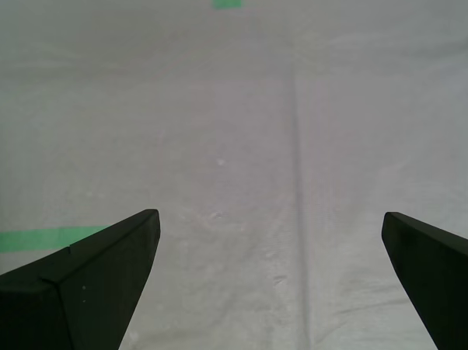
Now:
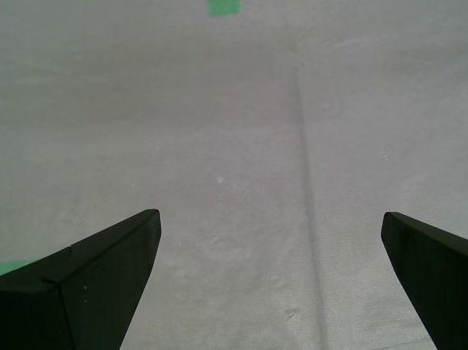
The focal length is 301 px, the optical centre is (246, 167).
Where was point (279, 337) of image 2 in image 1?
[268, 299]
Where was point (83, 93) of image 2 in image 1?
[94, 79]
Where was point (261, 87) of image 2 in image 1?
[259, 78]
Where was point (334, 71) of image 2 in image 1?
[326, 66]
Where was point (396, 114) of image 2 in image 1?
[380, 108]
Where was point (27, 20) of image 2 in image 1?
[39, 6]
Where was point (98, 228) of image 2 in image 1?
[109, 203]
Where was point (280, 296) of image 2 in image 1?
[269, 264]
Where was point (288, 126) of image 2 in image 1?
[282, 116]
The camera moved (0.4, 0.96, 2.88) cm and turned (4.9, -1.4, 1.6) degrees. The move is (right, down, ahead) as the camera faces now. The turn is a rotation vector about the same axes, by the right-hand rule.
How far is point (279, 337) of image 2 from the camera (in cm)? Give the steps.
Match in image 1: (268, 299)
Lens distortion: small
With the camera's turn undone = (268, 299) rotated by (-4.9, 1.4, -1.6) degrees = (281, 331)
Parallax in y = 331 - 337 = -6 px, too small to triangulate
Depth by eye ≈ 24.3 cm
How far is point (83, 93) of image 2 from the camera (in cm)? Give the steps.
Match in image 1: (94, 79)
Lens distortion: small
With the camera's turn undone = (94, 79) rotated by (-4.9, 1.4, -1.6) degrees = (104, 111)
Parallax in x = 104 - 83 = 21 px
Pixels from centre = 104 - 246 = -142 px
Depth = (focal length × move right - pixels from centre × move ahead) / parallax = (301 × 0.4 - (-142) × 2.88) / 21 = (120.4 - (-408.96)) / 21 = 529.36 / 21 = 25.2 cm
